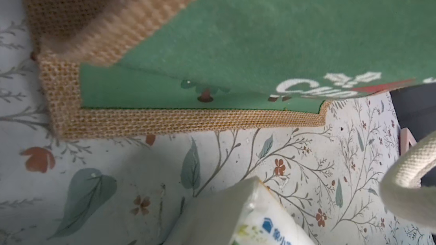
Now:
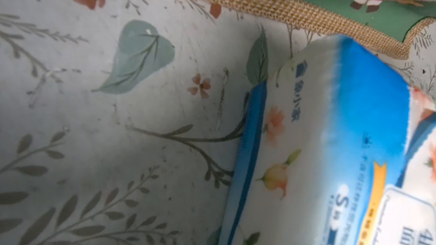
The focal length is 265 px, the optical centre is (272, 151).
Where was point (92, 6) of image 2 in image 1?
[44, 170]
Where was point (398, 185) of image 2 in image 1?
moved
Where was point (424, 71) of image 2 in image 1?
[342, 128]
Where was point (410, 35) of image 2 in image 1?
[324, 107]
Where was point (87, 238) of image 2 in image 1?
out of view
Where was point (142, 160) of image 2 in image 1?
out of view
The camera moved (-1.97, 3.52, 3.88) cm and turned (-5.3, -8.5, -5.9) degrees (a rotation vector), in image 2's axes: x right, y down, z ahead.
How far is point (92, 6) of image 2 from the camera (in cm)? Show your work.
In image 1: (44, 170)
Lens distortion: small, but non-square pixels can throw off triangulation
Depth ~ 9.4 cm
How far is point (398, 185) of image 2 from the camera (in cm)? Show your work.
In image 1: it moved, so can't triangulate
Depth ~ 9.4 cm
